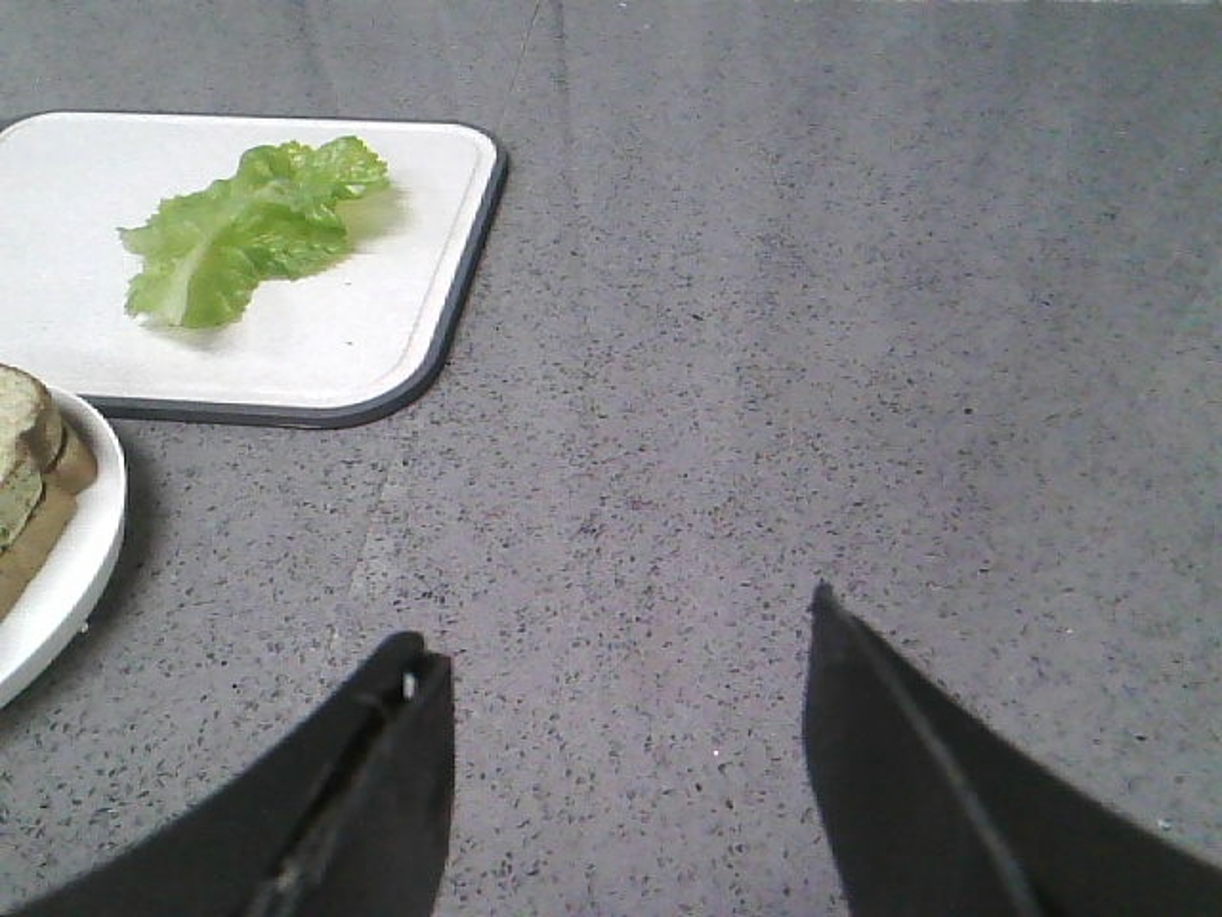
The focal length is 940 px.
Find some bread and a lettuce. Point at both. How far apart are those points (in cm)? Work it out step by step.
Bread: at (48, 467), depth ~ 34.6 cm
Lettuce: at (260, 224), depth ~ 46.1 cm
Gap in the image plane ~ 12.0 cm
Depth gap = 46.1 - 34.6 = 11.5 cm
Total distance = sqrt(gap in the image plane**2 + depth gap**2) = sqrt(12.0**2 + 11.5**2) = 16.6 cm
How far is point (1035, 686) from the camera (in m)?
0.308
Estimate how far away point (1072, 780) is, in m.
0.286
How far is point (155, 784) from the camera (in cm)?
29.5
